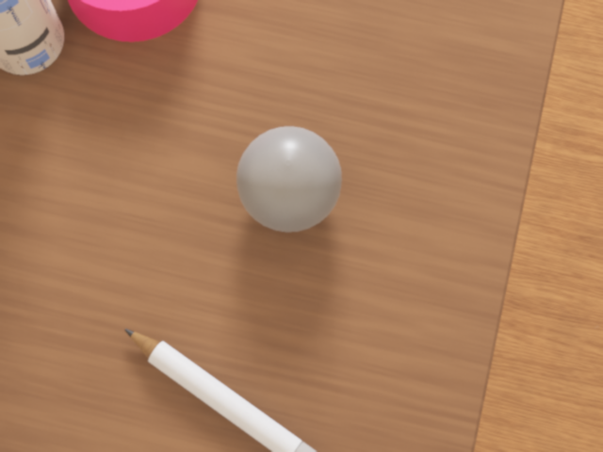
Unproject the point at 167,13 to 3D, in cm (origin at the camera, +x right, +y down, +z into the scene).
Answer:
(-9.0, -14.2, 73.8)

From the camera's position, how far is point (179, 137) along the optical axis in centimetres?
74.2

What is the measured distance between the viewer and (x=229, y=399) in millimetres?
682

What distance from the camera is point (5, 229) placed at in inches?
28.59

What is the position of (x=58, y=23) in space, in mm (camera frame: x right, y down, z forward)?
(-163, -136, 741)

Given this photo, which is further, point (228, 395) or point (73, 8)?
point (73, 8)

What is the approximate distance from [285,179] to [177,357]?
131 millimetres

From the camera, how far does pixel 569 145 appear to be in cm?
170.8

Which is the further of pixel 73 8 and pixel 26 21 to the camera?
pixel 73 8

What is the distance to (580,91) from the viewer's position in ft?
5.679

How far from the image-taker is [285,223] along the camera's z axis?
68.1 cm

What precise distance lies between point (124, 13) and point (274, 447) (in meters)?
0.294

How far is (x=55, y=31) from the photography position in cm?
73.2

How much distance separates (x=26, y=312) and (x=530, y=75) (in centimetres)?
37.1

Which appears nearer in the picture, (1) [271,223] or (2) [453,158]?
(1) [271,223]

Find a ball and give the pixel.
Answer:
[288, 179]

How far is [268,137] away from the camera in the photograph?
26.80 inches

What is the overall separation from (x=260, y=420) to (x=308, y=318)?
0.242 ft
